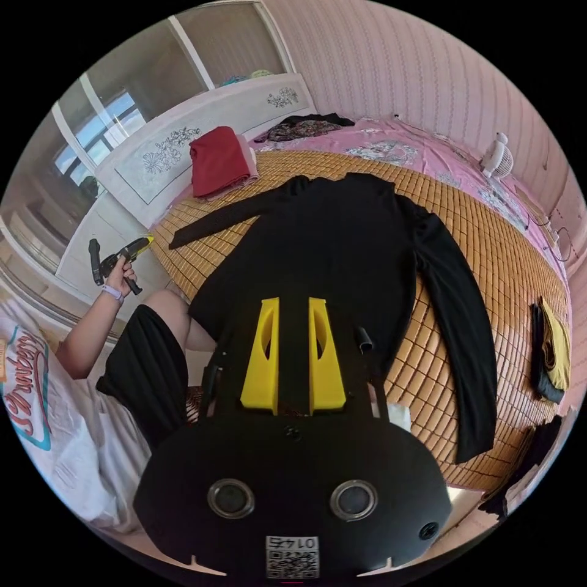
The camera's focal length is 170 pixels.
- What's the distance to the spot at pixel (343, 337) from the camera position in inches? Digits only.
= 3.3
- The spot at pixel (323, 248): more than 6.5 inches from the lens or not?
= yes
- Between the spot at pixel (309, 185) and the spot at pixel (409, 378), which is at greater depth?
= spot at pixel (309, 185)
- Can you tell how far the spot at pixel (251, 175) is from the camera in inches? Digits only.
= 20.3
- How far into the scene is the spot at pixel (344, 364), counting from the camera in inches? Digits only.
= 2.8
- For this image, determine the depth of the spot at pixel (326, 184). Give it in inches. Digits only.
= 16.8
